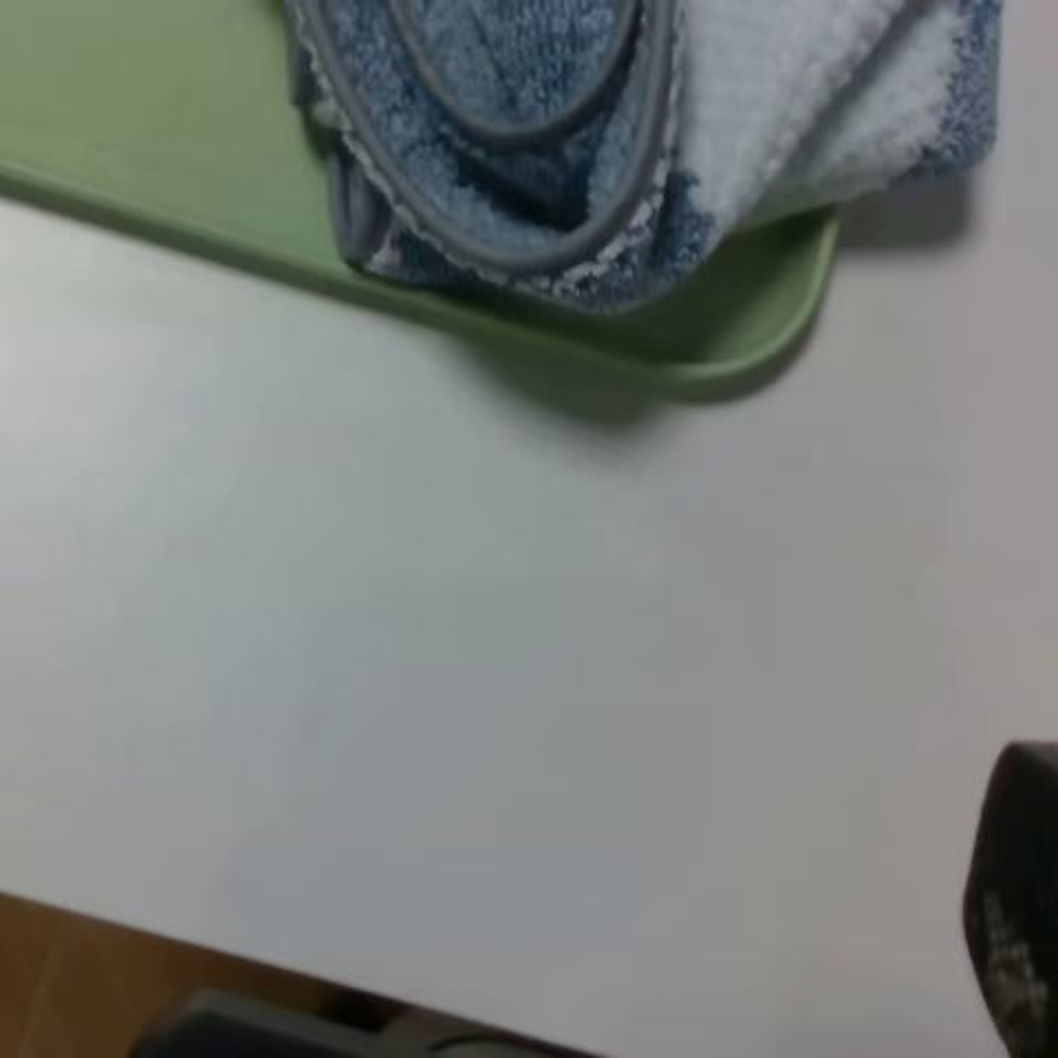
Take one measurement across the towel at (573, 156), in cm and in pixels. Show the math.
Actual span ≈ 15.7 cm
Endpoints: (329, 156), (984, 156)
Apparent span = 984 − 329 = 655 px
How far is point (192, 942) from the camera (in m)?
0.318
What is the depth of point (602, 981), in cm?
32.3
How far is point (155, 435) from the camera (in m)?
0.337
